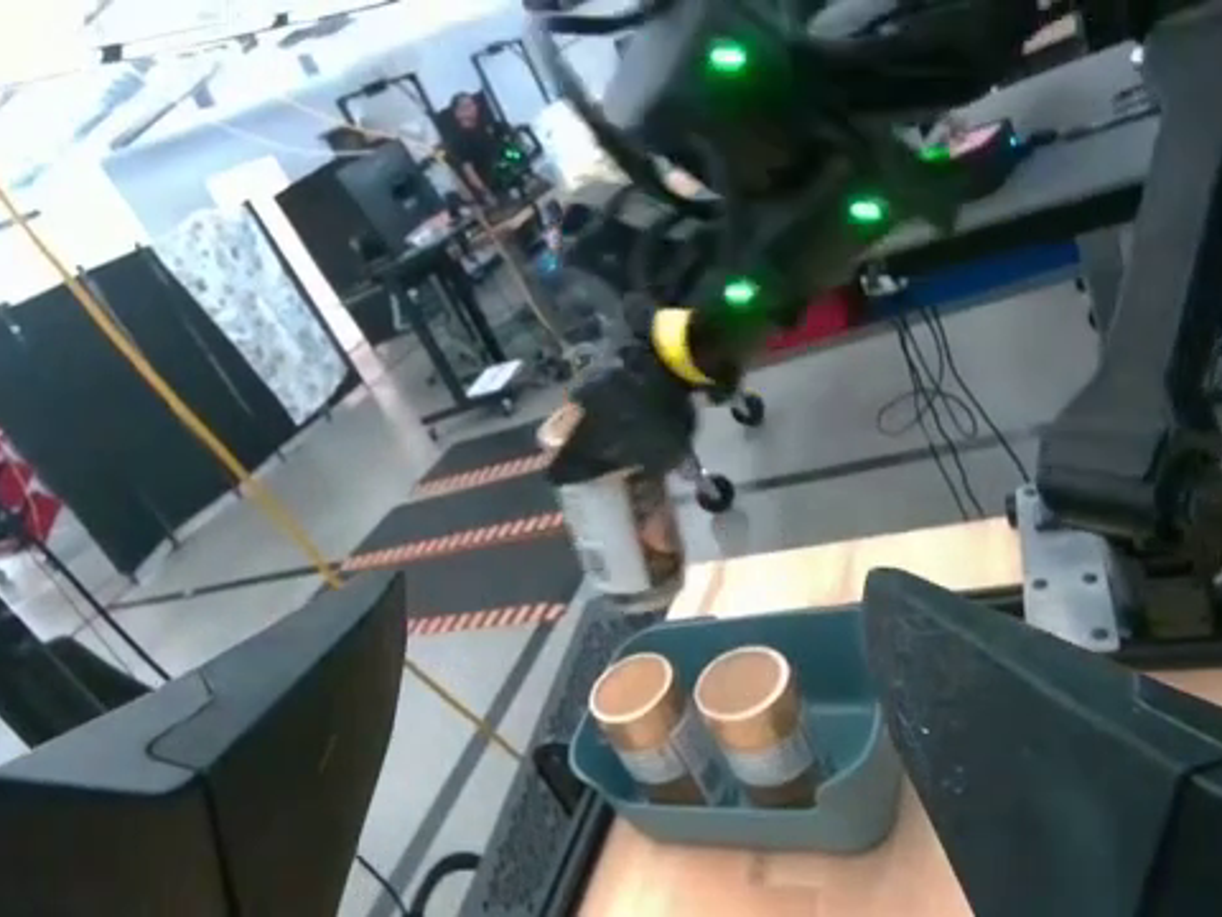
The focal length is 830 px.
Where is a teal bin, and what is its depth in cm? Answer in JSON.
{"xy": [813, 635], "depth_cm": 55.6}
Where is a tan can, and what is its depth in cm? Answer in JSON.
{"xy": [747, 691], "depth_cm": 48.3}
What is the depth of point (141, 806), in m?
0.052
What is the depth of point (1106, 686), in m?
0.070
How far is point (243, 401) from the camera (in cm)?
511.3
